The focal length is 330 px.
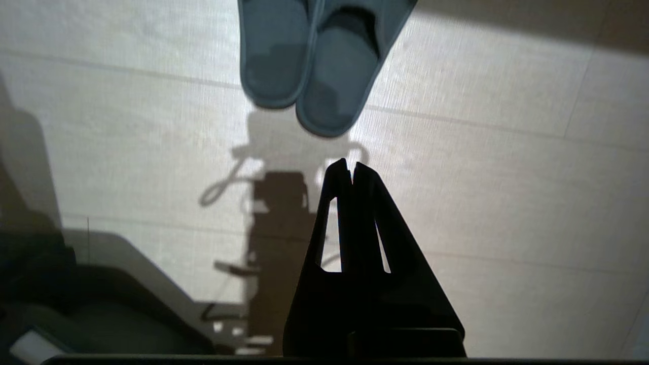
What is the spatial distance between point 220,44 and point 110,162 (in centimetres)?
20.7

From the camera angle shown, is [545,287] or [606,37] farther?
[545,287]

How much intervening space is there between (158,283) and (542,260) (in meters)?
0.58

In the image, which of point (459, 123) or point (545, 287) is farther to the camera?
point (545, 287)

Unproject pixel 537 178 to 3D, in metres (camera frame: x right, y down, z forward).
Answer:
(0.306, -0.007, 0.470)

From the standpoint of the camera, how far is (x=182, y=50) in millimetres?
389

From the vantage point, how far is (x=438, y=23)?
404mm

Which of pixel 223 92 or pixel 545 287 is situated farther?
pixel 545 287

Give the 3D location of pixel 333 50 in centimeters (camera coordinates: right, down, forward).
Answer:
(0.9, -15.7, 38.7)

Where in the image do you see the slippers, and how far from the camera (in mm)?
[304,61], 383 mm

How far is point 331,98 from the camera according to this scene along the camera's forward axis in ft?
1.30

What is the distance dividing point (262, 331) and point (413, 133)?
0.37 m

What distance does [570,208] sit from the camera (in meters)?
0.49

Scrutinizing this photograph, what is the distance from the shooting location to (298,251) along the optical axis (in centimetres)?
47.0

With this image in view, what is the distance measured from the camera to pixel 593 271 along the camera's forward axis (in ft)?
1.71

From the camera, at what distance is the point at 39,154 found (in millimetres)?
406

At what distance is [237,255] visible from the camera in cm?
46.4

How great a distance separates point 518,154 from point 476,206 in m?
0.09
